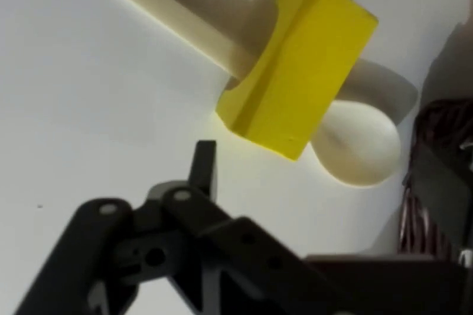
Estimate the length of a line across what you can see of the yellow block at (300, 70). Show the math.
Real size: about 3.3 cm
Edge pixels: (264, 50), (338, 91)
Size in pixels = sqrt((338 - 264)^2 + (91 - 50)^2) = 85 px
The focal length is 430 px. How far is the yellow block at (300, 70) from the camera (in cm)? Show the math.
Depth = focal length * real size / size in pixels = 430 * 3.3 / 85 = 16.7 cm
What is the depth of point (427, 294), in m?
0.087
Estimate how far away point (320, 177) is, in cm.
20.6
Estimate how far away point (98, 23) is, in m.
0.164
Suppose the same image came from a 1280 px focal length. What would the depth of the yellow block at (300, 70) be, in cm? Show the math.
Depth = focal length * real size / size in pixels = 1280 * 3.3 / 85 = 49.7 cm
